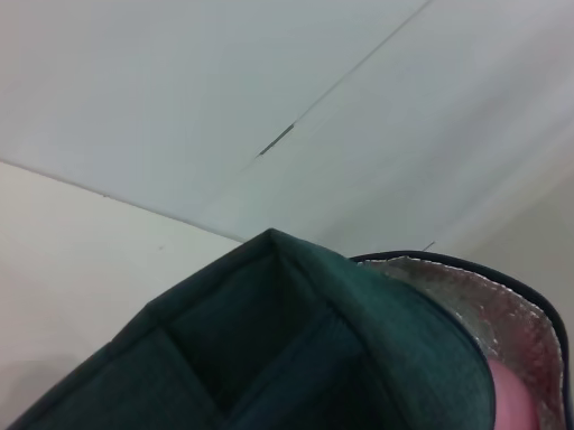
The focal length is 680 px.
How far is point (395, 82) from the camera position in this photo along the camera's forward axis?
702mm

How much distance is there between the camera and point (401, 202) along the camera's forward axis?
40.52 inches

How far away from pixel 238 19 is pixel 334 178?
0.352 meters

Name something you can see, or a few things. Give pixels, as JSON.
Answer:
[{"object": "blue bag", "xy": [284, 379]}]

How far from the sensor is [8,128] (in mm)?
441

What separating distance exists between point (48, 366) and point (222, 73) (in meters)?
0.262

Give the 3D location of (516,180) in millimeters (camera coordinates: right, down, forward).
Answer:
(439, -66, 1332)

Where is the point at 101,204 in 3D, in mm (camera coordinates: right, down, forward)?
(-151, -9, 553)

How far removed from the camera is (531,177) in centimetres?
139.3

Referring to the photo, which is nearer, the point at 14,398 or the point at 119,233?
the point at 14,398

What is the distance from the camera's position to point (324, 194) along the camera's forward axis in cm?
82.9

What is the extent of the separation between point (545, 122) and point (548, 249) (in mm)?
576

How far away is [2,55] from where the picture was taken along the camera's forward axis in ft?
1.283

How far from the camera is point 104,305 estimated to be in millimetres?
449

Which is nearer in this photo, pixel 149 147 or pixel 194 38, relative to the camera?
pixel 194 38

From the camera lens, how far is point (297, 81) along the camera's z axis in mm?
593

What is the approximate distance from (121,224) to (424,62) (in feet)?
1.155

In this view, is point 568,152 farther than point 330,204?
Yes
